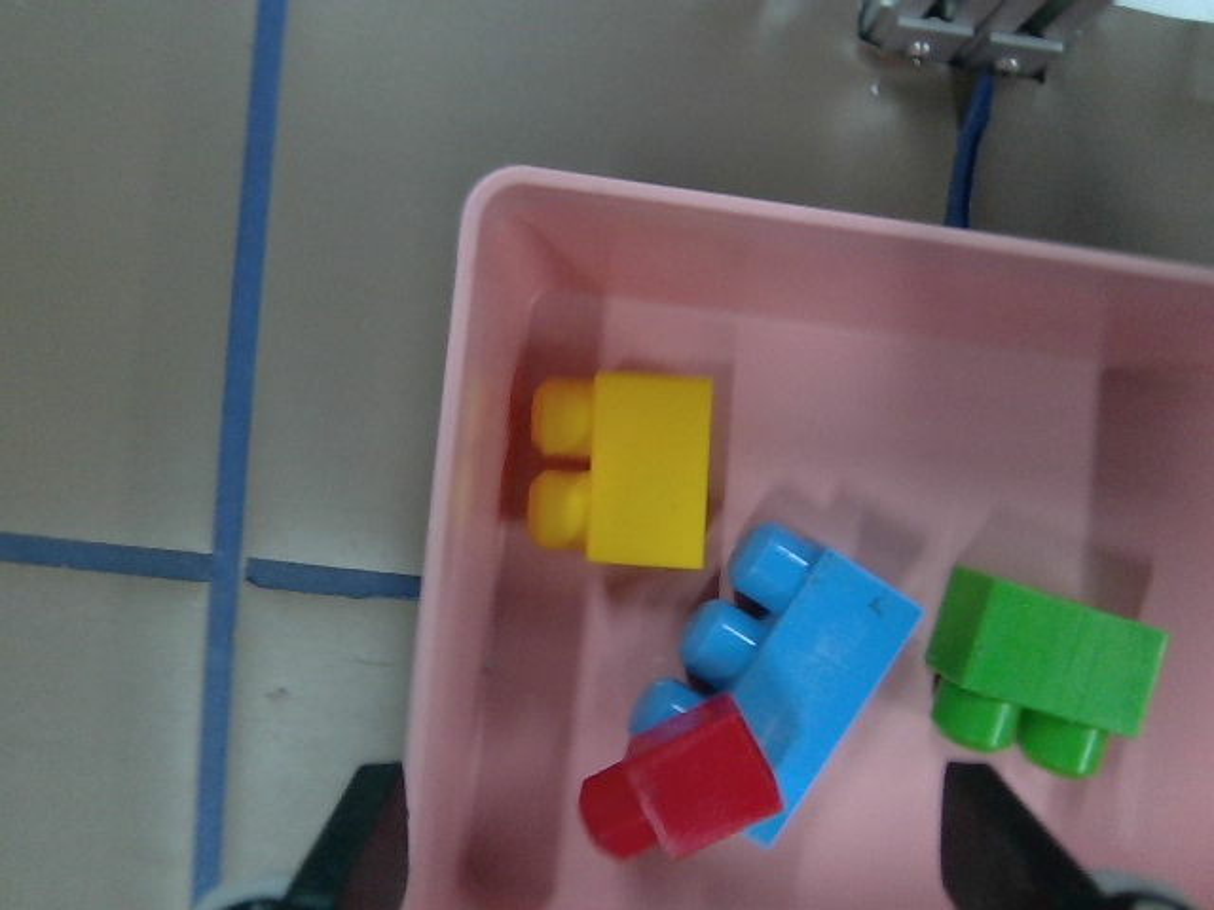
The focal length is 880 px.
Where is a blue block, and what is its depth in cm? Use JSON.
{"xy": [803, 664], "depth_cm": 28.5}
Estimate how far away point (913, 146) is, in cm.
31.5
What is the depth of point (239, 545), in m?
0.313
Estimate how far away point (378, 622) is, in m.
0.316
